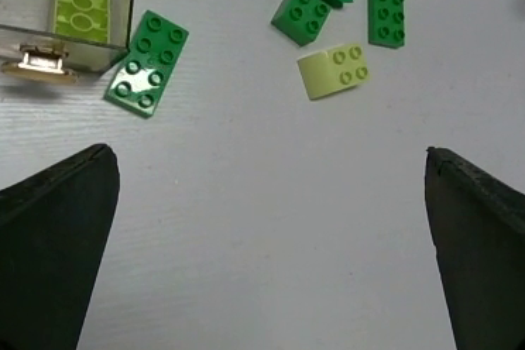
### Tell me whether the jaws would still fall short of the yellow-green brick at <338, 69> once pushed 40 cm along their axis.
No

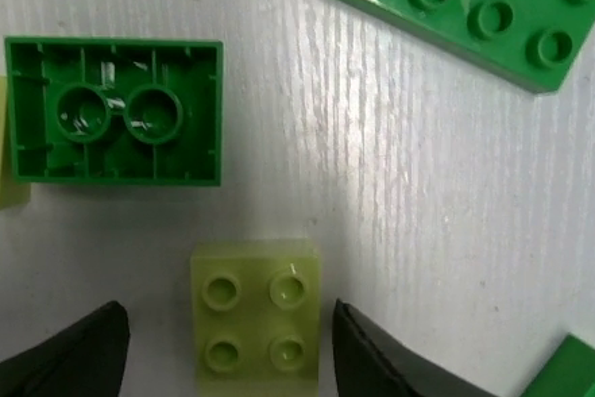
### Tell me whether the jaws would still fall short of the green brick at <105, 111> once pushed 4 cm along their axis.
No

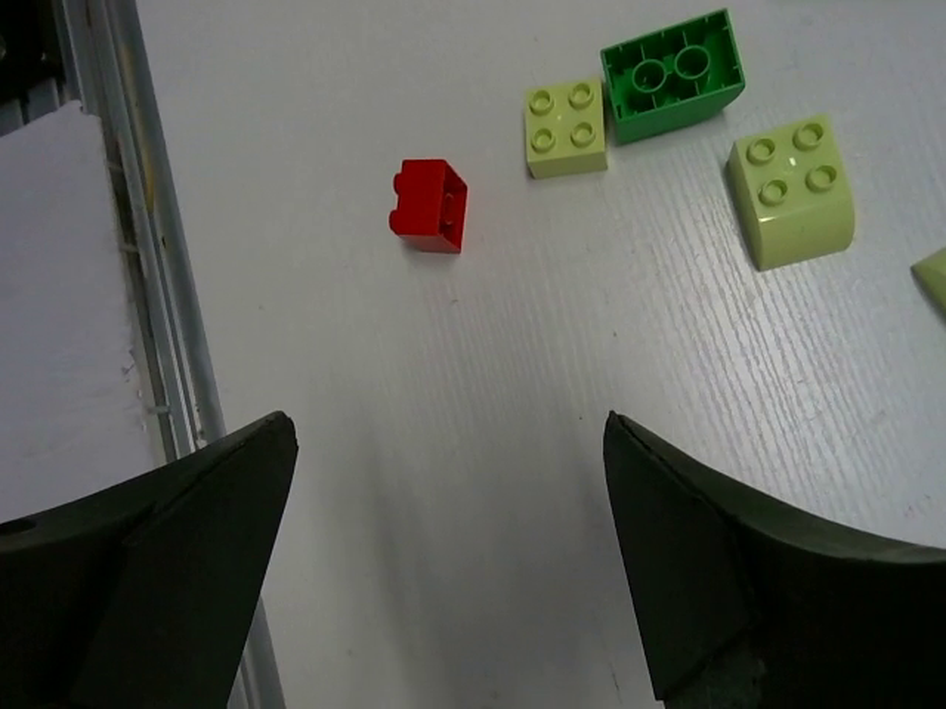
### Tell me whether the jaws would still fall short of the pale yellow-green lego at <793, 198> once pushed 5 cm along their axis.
Yes

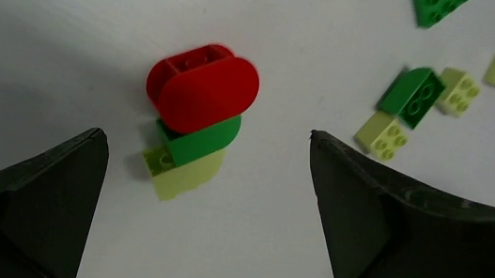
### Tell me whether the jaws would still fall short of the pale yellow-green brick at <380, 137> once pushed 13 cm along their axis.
No

